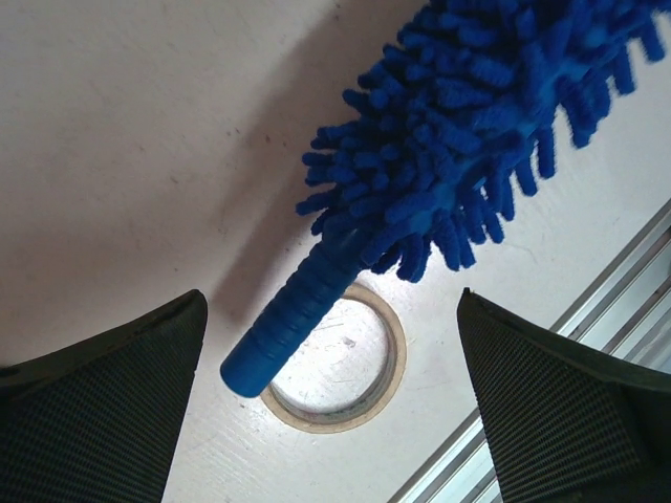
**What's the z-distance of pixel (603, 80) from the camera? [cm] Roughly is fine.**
16 cm

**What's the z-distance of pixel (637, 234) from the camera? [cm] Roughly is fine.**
29 cm

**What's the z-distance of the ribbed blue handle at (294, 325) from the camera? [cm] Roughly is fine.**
18 cm

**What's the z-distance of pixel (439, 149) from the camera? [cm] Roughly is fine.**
16 cm

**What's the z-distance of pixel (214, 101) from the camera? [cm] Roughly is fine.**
21 cm

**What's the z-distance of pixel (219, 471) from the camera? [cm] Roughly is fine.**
25 cm

